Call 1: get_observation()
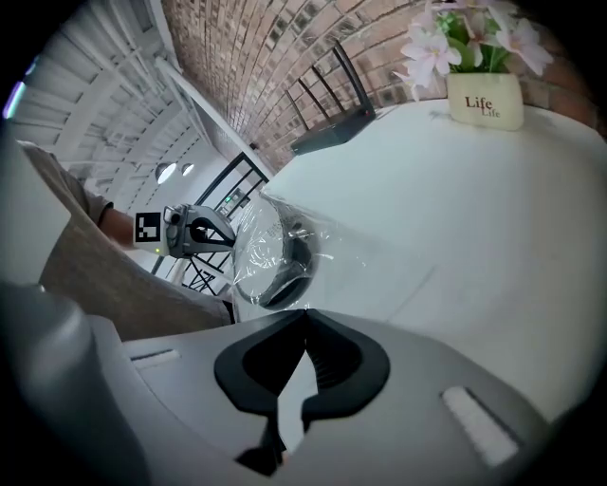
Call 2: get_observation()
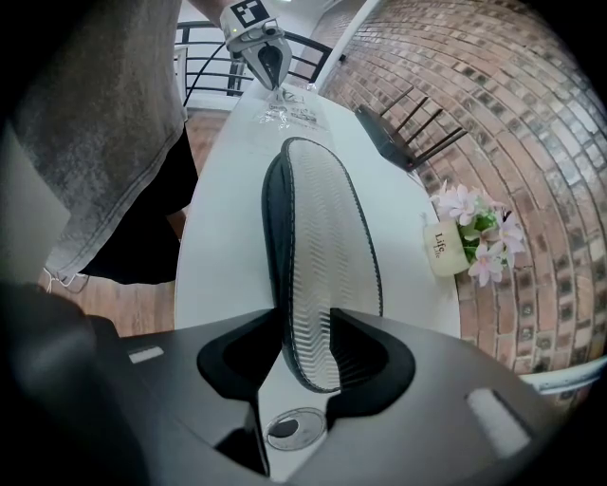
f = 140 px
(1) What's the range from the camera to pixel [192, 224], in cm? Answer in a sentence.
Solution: The camera is separated from pixel [192, 224] by 11.3 centimeters.
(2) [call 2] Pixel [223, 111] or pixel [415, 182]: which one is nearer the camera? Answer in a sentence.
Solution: Out of pixel [223, 111] and pixel [415, 182], closest to the camera is pixel [415, 182].
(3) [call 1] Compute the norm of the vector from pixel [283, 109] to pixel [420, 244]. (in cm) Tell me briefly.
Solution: Straight-line distance, pixel [283, 109] to pixel [420, 244]: 95.6 centimeters.
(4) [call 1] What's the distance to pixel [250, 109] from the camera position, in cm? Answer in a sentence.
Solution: The depth at pixel [250, 109] is 86.4 centimeters.
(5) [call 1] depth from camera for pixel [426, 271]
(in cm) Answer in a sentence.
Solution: The image puts pixel [426, 271] at a depth of 8.0 centimeters.
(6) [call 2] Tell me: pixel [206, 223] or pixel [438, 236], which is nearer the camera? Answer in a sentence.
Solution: Between pixel [206, 223] and pixel [438, 236], the lens is nearest to pixel [206, 223].
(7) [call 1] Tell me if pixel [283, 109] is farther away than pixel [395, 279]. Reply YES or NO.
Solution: YES
